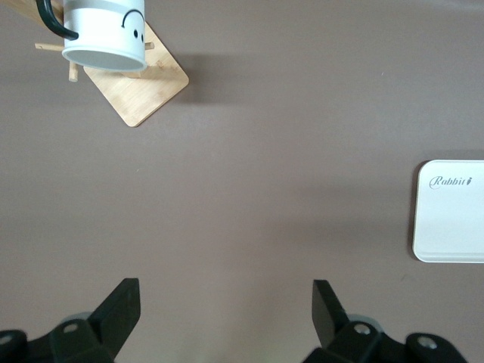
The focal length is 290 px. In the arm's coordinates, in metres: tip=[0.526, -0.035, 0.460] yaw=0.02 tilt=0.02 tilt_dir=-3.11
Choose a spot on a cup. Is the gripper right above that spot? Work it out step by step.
Cup: at (101, 32)
Where the gripper would land: (245, 194)
Gap right in the image ~ -0.146 m
Gap up in the image ~ 0.216 m
Image right, in the arm's axes = (cos(yaw), sin(yaw)) = (cos(0.02), sin(0.02)) = (1.000, 0.020)
Image up, in the arm's axes = (-sin(yaw), cos(yaw)) = (-0.020, 1.000)
Move = gap right * image right + gap up * image up = -0.146 * (1.000, 0.020) + 0.216 * (-0.020, 1.000) = (-0.150, 0.213) m
New position = tip + move = (0.526, -0.035) + (-0.150, 0.213) = (0.376, 0.178) m
Distance to move = sqrt((-0.150)**2 + 0.213**2) = 0.261 m
Lined up (within 0.02 m)? 0.261 >= 0.02, so no
